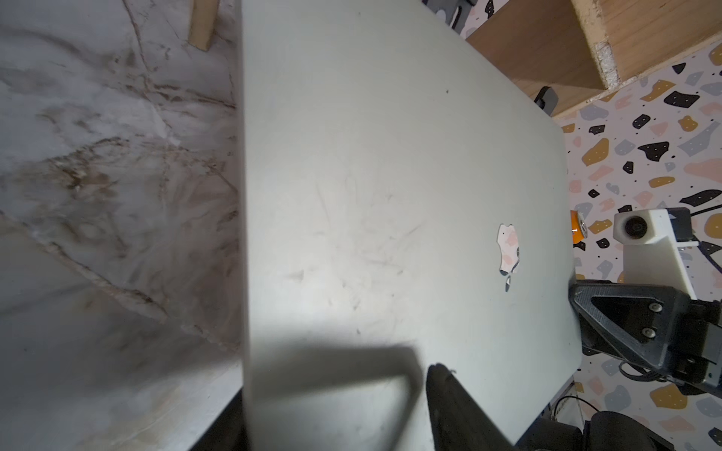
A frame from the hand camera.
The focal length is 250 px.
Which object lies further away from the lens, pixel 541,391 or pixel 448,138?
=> pixel 541,391
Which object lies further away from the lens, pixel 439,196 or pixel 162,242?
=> pixel 162,242
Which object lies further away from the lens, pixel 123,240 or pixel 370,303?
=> pixel 123,240
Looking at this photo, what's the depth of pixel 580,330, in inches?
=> 9.8
